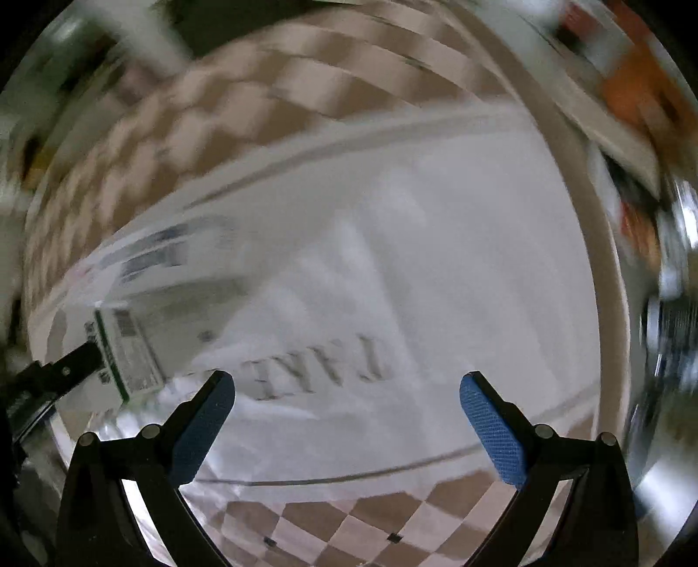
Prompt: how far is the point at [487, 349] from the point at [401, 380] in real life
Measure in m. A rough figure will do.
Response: 0.06 m

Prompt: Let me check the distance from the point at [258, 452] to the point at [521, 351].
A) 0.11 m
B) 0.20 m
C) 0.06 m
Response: B

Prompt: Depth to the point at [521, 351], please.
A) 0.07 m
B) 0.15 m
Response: B

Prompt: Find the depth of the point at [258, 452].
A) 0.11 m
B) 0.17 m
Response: B

